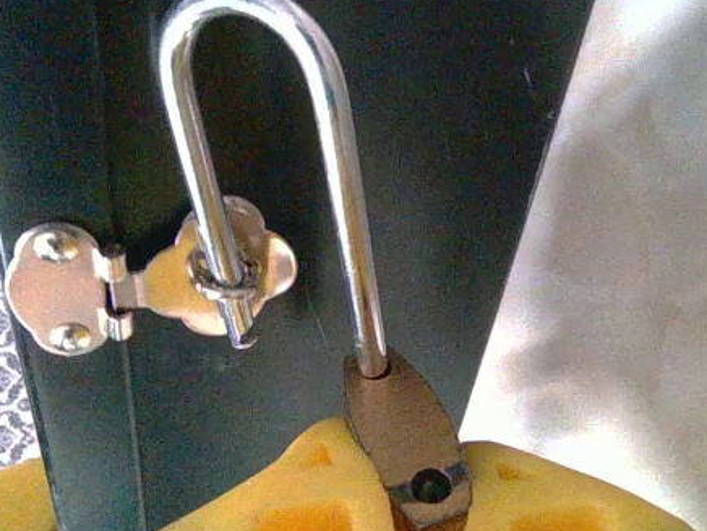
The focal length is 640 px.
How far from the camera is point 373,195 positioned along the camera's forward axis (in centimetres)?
9.8

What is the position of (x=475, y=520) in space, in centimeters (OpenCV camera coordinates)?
(1.3, 2.8, 7.0)

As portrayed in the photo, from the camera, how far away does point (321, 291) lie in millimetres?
106

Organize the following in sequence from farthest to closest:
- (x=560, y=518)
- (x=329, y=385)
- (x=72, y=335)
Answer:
(x=329, y=385), (x=72, y=335), (x=560, y=518)

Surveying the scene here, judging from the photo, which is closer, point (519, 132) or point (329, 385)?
point (519, 132)

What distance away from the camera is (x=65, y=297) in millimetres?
90

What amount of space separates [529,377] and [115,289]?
0.255 feet

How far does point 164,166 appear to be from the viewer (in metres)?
0.08

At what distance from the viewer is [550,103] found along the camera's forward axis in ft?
0.32

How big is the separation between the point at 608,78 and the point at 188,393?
8.6 cm

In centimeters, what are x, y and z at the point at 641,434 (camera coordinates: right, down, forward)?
(4.5, 2.6, 9.7)

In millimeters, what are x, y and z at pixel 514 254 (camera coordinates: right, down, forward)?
(31, -2, 119)

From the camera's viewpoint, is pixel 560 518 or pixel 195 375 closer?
pixel 560 518

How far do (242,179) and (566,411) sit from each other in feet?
0.23

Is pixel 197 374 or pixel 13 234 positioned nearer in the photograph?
pixel 13 234

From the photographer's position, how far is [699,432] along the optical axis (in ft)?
0.28

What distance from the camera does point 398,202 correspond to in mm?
100

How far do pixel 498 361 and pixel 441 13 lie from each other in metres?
0.08

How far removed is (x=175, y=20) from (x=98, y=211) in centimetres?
2.8

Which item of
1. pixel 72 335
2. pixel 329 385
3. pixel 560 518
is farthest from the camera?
pixel 329 385

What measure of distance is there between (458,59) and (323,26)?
0.02 metres

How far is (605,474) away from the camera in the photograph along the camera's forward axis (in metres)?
0.11

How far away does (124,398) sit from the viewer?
0.11m
